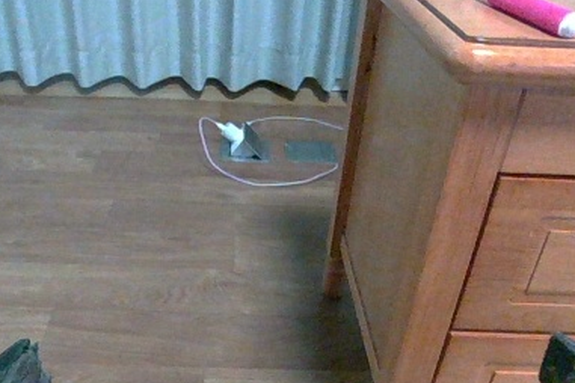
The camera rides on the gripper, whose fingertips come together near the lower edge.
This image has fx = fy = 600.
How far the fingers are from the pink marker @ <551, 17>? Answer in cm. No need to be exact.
39 cm
